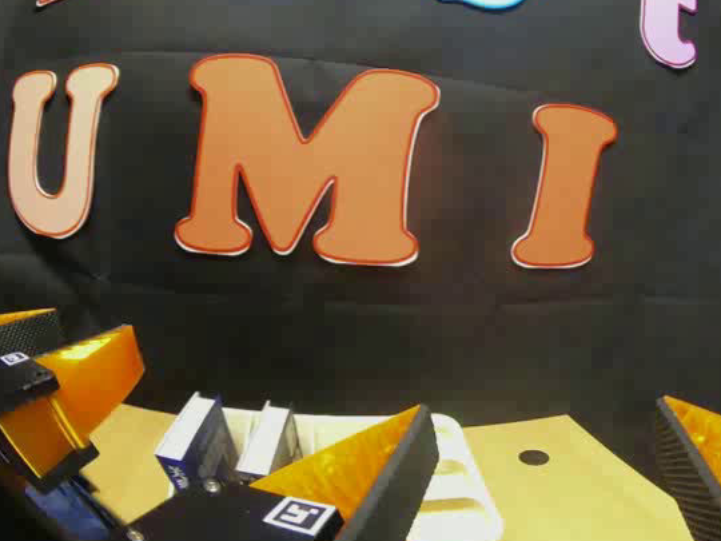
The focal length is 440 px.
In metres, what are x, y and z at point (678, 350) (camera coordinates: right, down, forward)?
(0.626, 0.214, 0.689)

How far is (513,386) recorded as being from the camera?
2.346ft

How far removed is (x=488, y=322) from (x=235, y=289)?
0.40 m

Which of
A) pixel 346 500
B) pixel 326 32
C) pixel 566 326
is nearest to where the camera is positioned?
pixel 346 500

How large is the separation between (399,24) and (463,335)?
1.816ft

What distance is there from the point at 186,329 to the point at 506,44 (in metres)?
0.72

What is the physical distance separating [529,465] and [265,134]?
2.288 ft

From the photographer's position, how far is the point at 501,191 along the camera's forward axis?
589mm

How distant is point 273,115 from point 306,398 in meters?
0.50

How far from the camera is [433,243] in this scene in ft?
1.99

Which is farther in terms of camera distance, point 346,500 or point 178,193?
point 178,193

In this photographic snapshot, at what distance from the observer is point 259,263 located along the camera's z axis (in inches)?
24.16

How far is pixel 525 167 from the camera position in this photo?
1.914 ft

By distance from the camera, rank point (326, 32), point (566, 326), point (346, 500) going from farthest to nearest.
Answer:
point (566, 326), point (326, 32), point (346, 500)

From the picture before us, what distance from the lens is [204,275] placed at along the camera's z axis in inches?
24.41

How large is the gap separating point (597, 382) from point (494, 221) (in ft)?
1.43

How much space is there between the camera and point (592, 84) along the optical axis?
571 millimetres

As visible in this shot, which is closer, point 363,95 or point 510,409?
point 363,95

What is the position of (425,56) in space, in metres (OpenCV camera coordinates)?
(0.072, -0.346, 0.547)

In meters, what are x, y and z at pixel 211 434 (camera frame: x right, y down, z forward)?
(-0.177, 0.196, 0.415)

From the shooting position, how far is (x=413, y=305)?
0.64 m

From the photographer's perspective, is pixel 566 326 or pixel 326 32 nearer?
pixel 326 32

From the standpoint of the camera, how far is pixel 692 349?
26.97 inches
